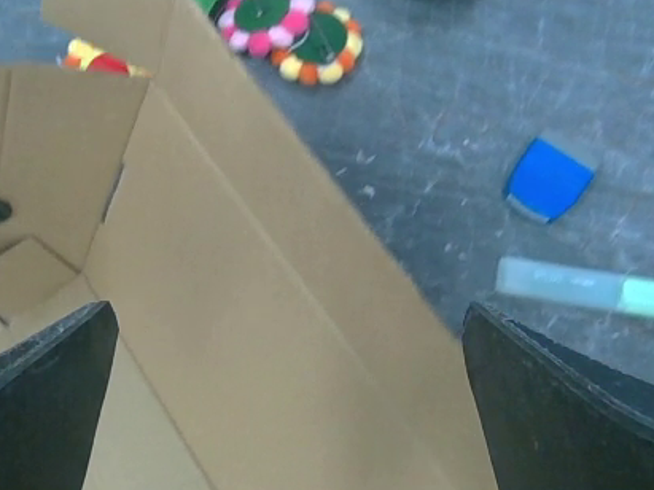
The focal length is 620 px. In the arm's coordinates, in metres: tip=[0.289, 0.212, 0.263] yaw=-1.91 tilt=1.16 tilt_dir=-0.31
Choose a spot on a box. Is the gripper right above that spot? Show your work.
Box: at (291, 457)
Spot straight below the gripper: (312, 362)
Gap right in the picture ≈ -0.013 m
Gap up in the picture ≈ -0.041 m
Picture right, in the arm's axes = (cos(yaw), sin(yaw)) = (cos(-1.91), sin(-1.91)) = (-0.333, -0.943)
Picture up, in the arm's axes = (-sin(yaw), cos(yaw)) = (0.943, -0.333)
Move = gap right * picture right + gap up * picture up = -0.013 * (-0.333, -0.943) + (-0.041) * (0.943, -0.333) = (-0.034, 0.026) m
Goal = tip + move = (0.289, 0.212) + (-0.034, 0.026) = (0.255, 0.238) m
Length of the move = sqrt((-0.034)^2 + 0.026^2) = 0.043 m
Lined up (within 0.02 m)? 0.043 >= 0.02, so no
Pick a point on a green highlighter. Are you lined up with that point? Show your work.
Green highlighter: at (600, 290)
Spot straight below the gripper: (312, 362)
Gap right in the picture ≈ 0.171 m
Gap up in the picture ≈ 0.049 m
Picture right, in the arm's axes = (cos(yaw), sin(yaw)) = (cos(-1.91), sin(-1.91)) = (-0.333, -0.943)
Picture up, in the arm's axes = (-sin(yaw), cos(yaw)) = (0.943, -0.333)
Move = gap right * picture right + gap up * picture up = 0.171 * (-0.333, -0.943) + 0.049 * (0.943, -0.333) = (-0.011, -0.178) m
Goal = tip + move = (0.289, 0.212) + (-0.011, -0.178) = (0.278, 0.034) m
Length of the move = sqrt((-0.011)^2 + (-0.178)^2) = 0.178 m
Lined up (within 0.02 m)? 0.178 >= 0.02, so no
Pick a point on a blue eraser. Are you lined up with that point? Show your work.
Blue eraser: at (554, 174)
Spot straight below the gripper: (312, 362)
Gap right in the picture ≈ 0.150 m
Gap up in the picture ≈ 0.122 m
Picture right, in the arm's axes = (cos(yaw), sin(yaw)) = (cos(-1.91), sin(-1.91)) = (-0.333, -0.943)
Picture up, in the arm's axes = (-sin(yaw), cos(yaw)) = (0.943, -0.333)
Move = gap right * picture right + gap up * picture up = 0.150 * (-0.333, -0.943) + 0.122 * (0.943, -0.333) = (0.065, -0.182) m
Goal = tip + move = (0.289, 0.212) + (0.065, -0.182) = (0.354, 0.030) m
Length of the move = sqrt(0.065^2 + (-0.182)^2) = 0.193 m
Lined up (within 0.02 m)? 0.193 >= 0.02, so no
